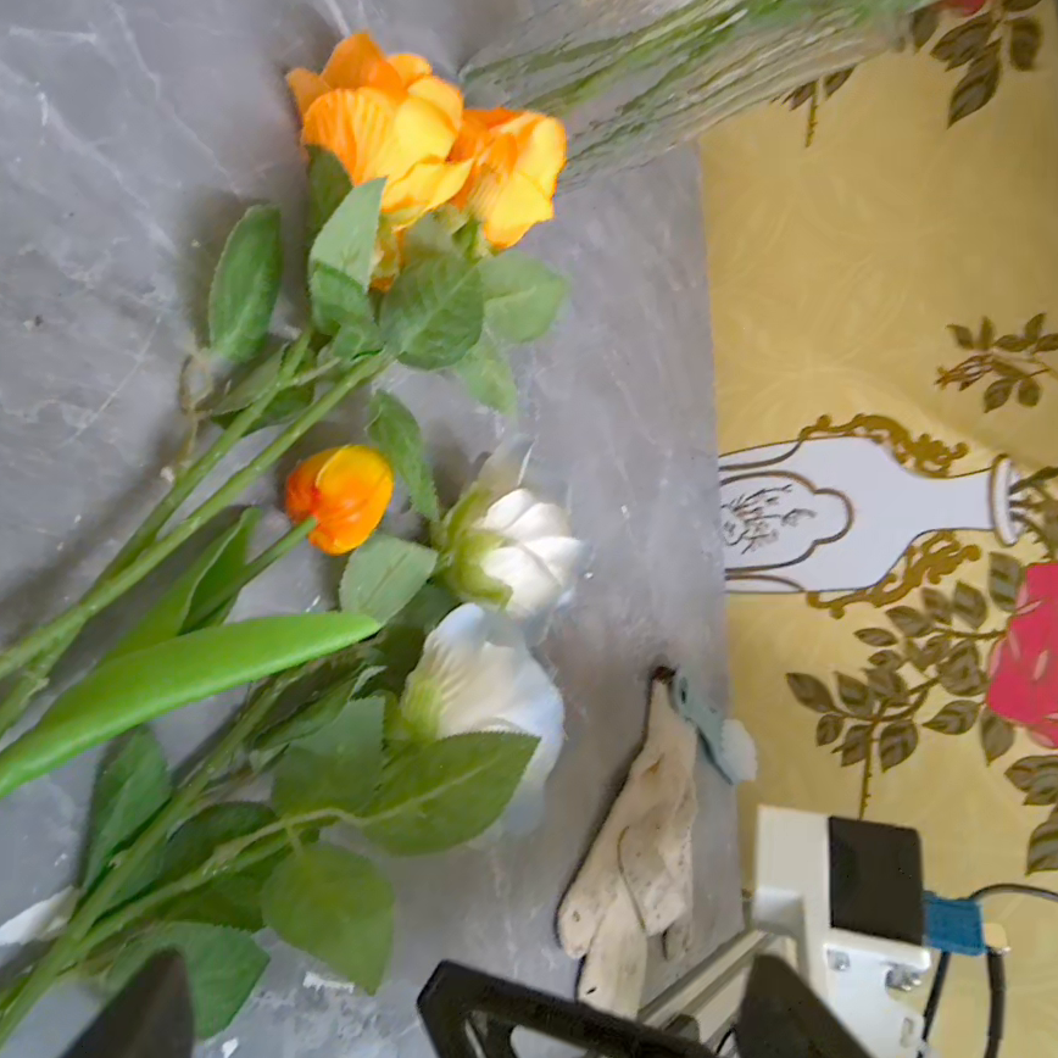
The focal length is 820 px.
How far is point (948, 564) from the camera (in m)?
0.650
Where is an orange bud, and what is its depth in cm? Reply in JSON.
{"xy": [338, 489], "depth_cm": 28.8}
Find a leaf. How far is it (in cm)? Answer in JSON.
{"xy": [451, 784], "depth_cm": 26.8}
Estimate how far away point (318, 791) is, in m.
0.272
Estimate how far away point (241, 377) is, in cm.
29.2
